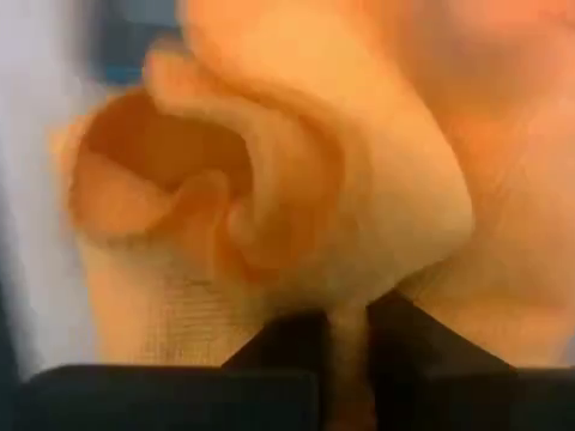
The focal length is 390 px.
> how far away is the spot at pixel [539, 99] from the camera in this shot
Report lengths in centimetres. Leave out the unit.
9.2
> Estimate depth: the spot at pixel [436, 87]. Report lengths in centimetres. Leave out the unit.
9.2
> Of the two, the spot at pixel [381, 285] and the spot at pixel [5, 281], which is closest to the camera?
spot at pixel [381, 285]
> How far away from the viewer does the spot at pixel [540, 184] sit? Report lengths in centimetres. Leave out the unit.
9.2
